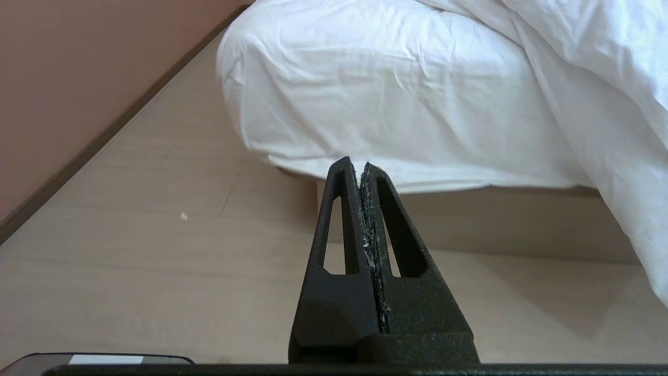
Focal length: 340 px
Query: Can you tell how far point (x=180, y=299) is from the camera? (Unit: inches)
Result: 31.1
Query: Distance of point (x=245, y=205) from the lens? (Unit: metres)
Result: 1.018
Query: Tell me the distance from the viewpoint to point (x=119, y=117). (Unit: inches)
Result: 51.5
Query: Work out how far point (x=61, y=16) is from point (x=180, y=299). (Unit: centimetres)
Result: 97.0
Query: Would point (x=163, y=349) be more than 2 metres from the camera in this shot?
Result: Nope
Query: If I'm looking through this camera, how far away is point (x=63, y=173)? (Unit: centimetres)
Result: 107.7
